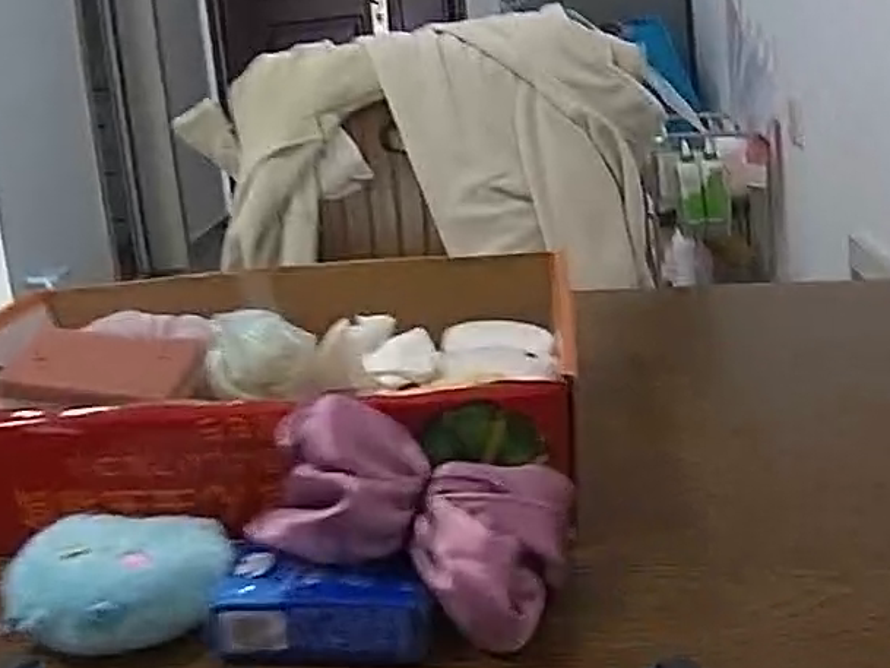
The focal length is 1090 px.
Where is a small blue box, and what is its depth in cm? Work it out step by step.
Position in the image: (279, 605)
Opposite edges: (214, 601), (430, 618)
Size in the image = sqrt((430 - 214)**2 + (618 - 601)**2) = 217 px
Actual size ~ 7.2 cm
Distance = focal length * actual size / size in the image = 1090 * 7.2 / 217 = 36.2 cm
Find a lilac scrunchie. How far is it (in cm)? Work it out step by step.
Position in the image: (491, 526)
Opposite edges: (286, 476), (561, 574)
Size in the image = sqrt((561 - 286)**2 + (574 - 476)**2) = 292 px
Actual size ~ 9.9 cm
Distance = focal length * actual size / size in the image = 1090 * 9.9 / 292 = 37.0 cm
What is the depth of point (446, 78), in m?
1.227
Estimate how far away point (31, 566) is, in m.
0.381
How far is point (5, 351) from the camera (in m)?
0.601
